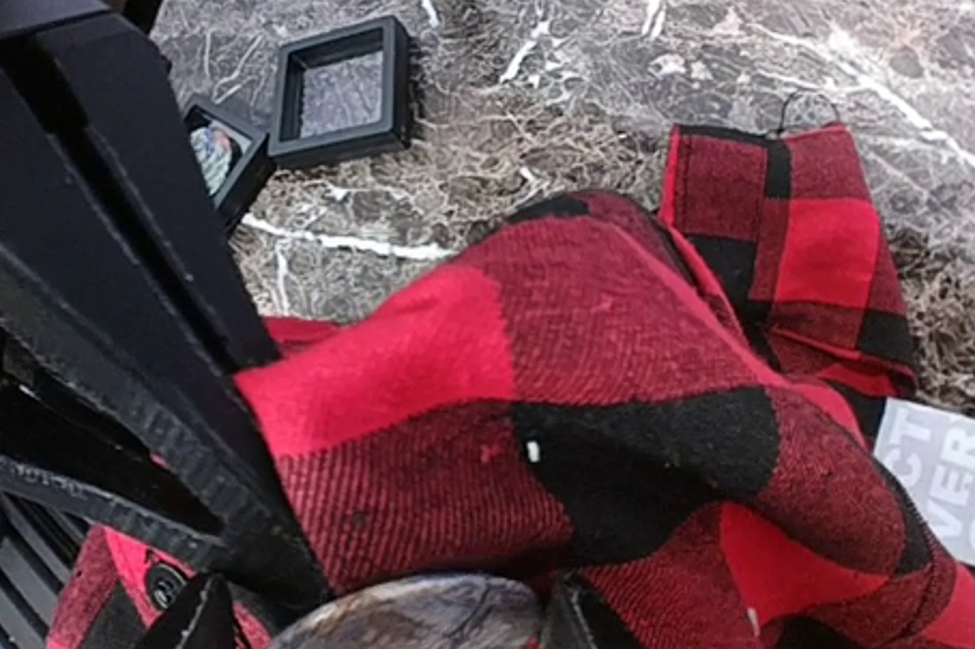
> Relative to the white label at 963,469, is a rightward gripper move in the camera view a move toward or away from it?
toward
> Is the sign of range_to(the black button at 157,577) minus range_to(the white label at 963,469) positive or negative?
negative
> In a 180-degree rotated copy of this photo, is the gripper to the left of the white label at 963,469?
no
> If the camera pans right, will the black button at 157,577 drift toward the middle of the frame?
no
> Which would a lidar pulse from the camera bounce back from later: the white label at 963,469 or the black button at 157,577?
the white label
